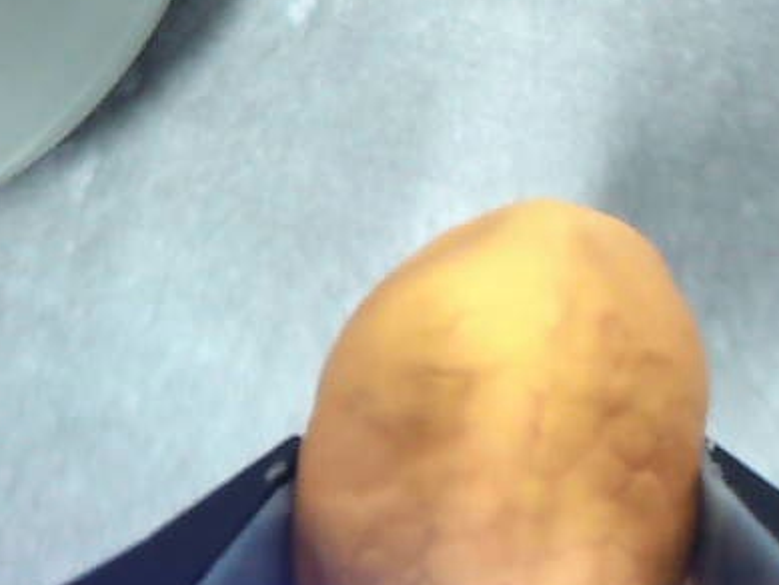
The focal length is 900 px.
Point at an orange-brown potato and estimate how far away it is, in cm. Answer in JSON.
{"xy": [495, 497], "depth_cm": 9.3}
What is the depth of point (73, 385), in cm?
26.9
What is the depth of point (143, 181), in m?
0.27
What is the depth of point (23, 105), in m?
0.21
